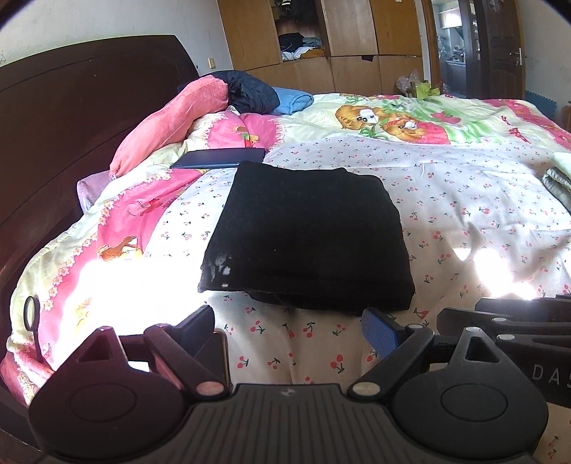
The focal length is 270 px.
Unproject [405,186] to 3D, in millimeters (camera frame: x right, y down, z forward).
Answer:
(196, -99, 400)

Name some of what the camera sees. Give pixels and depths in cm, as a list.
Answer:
- pink pillow (167,125): 62.6 cm
- cherry-print sheet (464,199): 33.8 cm

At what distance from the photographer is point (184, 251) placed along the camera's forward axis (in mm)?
360

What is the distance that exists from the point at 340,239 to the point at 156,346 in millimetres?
231

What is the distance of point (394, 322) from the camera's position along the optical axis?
0.112 meters

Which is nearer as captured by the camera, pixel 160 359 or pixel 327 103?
pixel 160 359

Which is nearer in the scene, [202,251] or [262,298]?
[262,298]

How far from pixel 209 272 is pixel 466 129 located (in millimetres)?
773

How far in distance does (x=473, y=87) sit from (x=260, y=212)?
3.811m

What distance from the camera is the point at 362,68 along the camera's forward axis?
1839 millimetres

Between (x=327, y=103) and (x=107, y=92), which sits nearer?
(x=107, y=92)

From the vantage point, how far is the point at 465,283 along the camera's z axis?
0.226 metres

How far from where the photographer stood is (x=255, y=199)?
338 mm

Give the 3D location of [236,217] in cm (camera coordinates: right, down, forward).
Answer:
(-6.2, -3.5, 32.1)

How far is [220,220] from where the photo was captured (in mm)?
327

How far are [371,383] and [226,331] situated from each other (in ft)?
0.763

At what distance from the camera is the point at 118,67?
27.01 inches

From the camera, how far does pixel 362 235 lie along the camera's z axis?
0.944ft
